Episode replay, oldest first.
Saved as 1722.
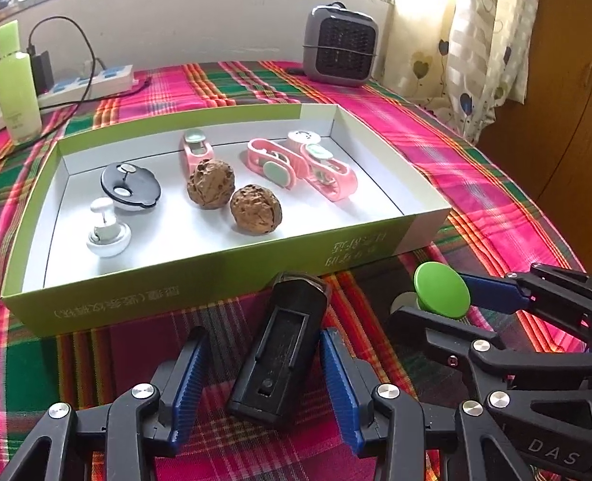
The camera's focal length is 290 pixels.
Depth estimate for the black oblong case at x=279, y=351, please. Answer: 104 mm.
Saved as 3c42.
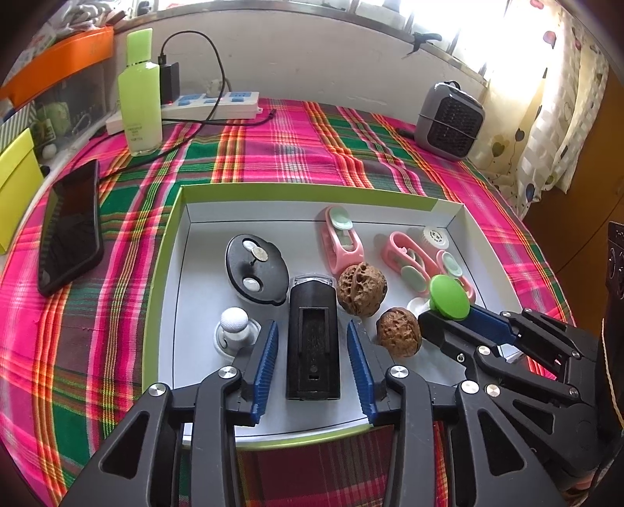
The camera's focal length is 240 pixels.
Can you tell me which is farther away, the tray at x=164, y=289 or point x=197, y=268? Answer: Point x=197, y=268.
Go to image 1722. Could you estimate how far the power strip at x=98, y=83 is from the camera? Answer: 295 mm.
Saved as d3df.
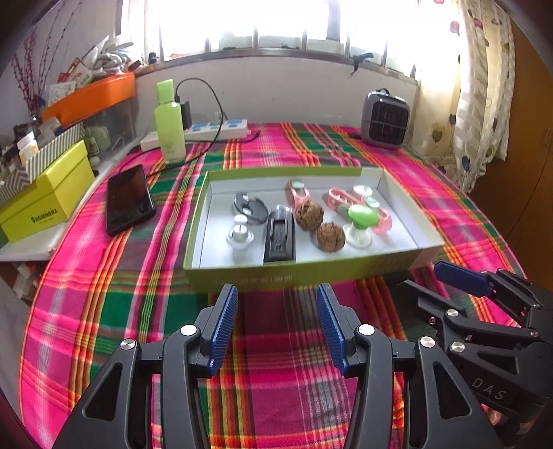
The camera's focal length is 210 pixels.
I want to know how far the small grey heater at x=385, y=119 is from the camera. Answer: 384 mm.
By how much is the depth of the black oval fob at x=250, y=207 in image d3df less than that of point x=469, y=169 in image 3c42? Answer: 157 mm.
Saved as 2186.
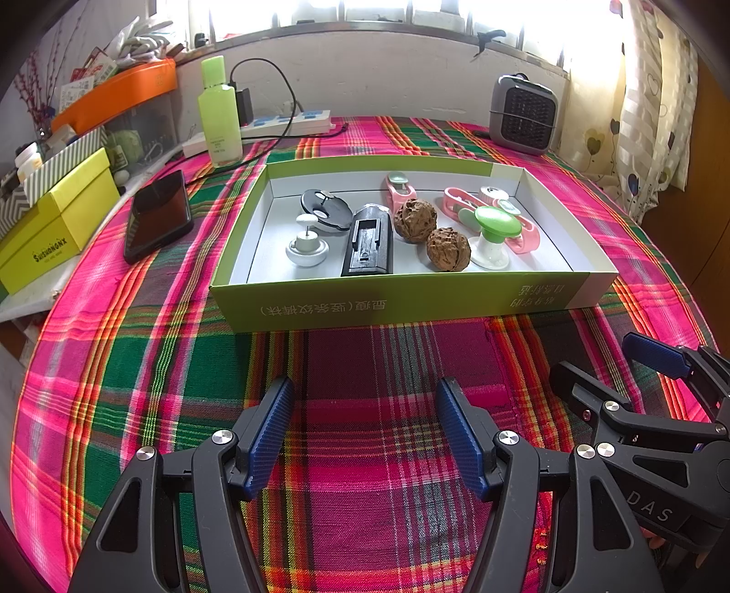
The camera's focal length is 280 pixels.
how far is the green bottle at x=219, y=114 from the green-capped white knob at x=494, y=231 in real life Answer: 334 mm.
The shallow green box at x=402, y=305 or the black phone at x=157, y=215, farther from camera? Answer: The black phone.
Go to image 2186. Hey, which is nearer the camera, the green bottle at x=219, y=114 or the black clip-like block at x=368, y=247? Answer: The black clip-like block.
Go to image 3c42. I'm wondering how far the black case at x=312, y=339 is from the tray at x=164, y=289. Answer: 81 mm.
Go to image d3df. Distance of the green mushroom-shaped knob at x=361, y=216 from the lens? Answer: 195 mm.
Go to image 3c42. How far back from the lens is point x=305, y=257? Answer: 164 mm.
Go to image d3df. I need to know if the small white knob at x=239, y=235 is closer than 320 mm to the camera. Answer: Yes.
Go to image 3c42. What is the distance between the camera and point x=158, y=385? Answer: 64 mm.
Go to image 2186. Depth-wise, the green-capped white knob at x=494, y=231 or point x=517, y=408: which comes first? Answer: Point x=517, y=408.
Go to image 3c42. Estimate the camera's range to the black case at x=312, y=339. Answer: 110 mm.
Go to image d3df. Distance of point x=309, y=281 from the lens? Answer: 170 mm.
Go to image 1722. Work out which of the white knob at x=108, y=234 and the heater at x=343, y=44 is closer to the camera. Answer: The white knob.
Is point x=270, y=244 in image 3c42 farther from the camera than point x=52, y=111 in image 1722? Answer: No.
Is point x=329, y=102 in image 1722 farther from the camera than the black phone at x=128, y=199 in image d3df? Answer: Yes.
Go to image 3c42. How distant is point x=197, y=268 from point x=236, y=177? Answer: 103 mm.
